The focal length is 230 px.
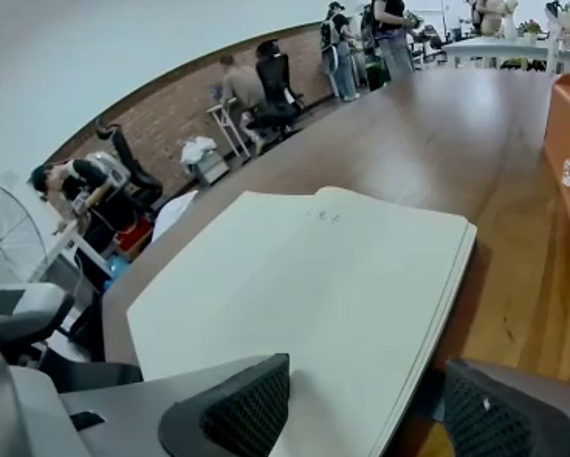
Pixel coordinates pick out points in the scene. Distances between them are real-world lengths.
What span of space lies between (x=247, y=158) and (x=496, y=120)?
3.145 m

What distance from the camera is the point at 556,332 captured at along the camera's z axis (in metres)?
0.055

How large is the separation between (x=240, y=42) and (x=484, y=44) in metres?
3.090

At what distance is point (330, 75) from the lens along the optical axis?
3.439 metres

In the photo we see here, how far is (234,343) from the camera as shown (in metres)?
0.140

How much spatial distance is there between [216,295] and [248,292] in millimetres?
34

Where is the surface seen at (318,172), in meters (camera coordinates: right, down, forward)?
(0.038, -0.068, 0.280)

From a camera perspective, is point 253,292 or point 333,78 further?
point 333,78

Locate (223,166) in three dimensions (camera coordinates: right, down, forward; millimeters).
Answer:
(-781, -768, 3014)

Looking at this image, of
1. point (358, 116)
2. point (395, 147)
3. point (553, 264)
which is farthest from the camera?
point (358, 116)

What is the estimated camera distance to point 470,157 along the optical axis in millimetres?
179

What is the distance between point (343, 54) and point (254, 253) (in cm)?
406.3

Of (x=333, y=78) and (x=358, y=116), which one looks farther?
(x=333, y=78)

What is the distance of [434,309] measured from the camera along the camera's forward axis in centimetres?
9.1

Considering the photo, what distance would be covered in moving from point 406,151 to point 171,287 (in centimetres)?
28.7

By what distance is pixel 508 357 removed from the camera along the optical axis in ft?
0.210

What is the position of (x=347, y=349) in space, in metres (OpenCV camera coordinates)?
(0.027, 0.058, 0.101)

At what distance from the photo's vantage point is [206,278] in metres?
0.207

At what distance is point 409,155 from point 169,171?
10.995 feet

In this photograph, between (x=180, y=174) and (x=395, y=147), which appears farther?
(x=180, y=174)

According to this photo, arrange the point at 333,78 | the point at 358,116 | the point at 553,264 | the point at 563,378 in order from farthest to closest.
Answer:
1. the point at 333,78
2. the point at 358,116
3. the point at 553,264
4. the point at 563,378

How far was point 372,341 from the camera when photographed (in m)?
0.097

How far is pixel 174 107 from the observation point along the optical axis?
286.4cm
